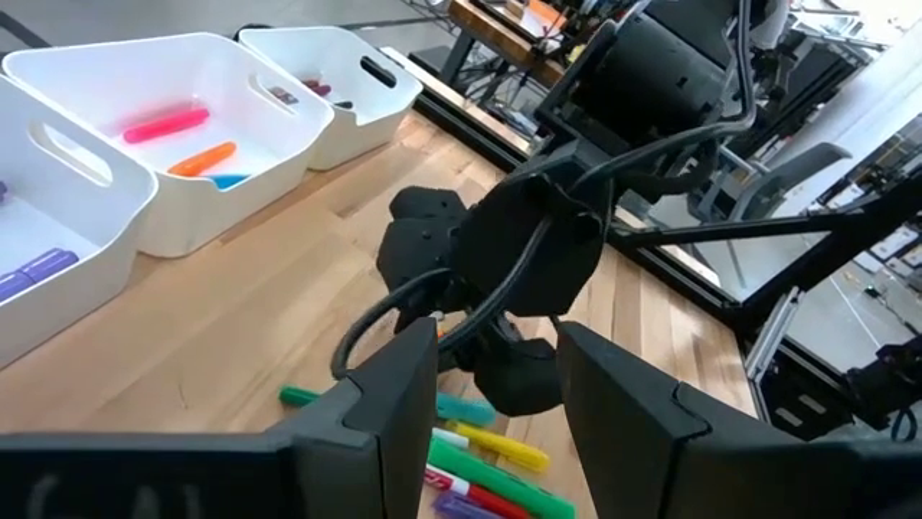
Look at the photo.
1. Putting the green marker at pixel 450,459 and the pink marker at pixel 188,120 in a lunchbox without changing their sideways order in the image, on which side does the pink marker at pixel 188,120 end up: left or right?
left
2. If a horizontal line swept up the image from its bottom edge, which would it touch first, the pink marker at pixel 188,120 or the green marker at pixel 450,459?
the green marker
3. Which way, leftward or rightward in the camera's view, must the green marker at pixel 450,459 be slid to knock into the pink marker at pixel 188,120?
leftward
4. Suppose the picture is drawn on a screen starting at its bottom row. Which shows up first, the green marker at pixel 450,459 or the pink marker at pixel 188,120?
the green marker
